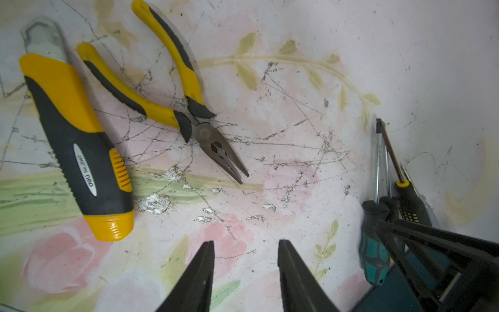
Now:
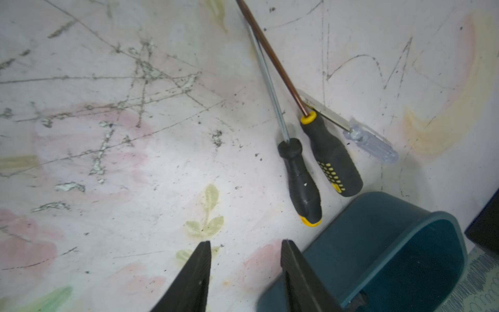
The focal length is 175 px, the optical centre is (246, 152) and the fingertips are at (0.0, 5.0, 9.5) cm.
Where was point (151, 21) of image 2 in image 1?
[336, 122]
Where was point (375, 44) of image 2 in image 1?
[433, 147]
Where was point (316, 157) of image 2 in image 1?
[404, 209]
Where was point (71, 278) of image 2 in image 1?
[243, 273]
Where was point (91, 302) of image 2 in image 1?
[244, 297]
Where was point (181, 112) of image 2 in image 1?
[334, 171]
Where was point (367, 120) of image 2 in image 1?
[424, 192]
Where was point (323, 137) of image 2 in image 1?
[412, 196]
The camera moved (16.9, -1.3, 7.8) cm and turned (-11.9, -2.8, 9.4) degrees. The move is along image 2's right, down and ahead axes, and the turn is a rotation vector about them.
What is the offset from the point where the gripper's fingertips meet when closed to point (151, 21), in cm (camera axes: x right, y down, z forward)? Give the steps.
Same point in image 1: (336, 122)
Lens distortion: small
Corrected for the turn = (336, 122) rotated by (11.9, 2.8, -9.4) degrees = (344, 64)
Shift in x = 344 − 151 = 193 px
Pixels from centre = 344 − 246 = 98 px
Depth = (focal length × move right − pixels from centre × move ahead) / shift = (175 × 16.9 − 98 × 7.8) / 193 = (2957.5 − 764.4) / 193 = 2193.1 / 193 = 11.4 cm
Right of the camera ≈ -6.2 cm
Down from the camera ≈ -8.1 cm
Offset = (right, down, depth) − fingertips = (-6.2, -8.1, 11.4) − (0.0, 5.0, 9.5) = (-6.2, -13.1, 1.9) cm
Between the fingers? no
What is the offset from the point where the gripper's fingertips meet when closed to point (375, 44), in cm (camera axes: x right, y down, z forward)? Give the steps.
Same point in image 1: (433, 147)
Lens distortion: small
Corrected for the turn = (433, 147) rotated by (11.9, 2.8, -9.4) degrees = (455, 74)
Shift in x = 455 − 375 = 80 px
Pixels from centre = 455 − 246 = 209 px
Depth = (focal length × move right − pixels from centre × move ahead) / shift = (175 × 16.9 − 209 × 7.8) / 80 = (2957.5 − 1630.2) / 80 = 1327.3 / 80 = 16.6 cm
Right of the camera ≈ 12.2 cm
Down from the camera ≈ -9.7 cm
Offset = (right, down, depth) − fingertips = (12.2, -9.7, 16.6) − (0.0, 5.0, 9.5) = (12.2, -14.7, 7.1) cm
Between the fingers? no
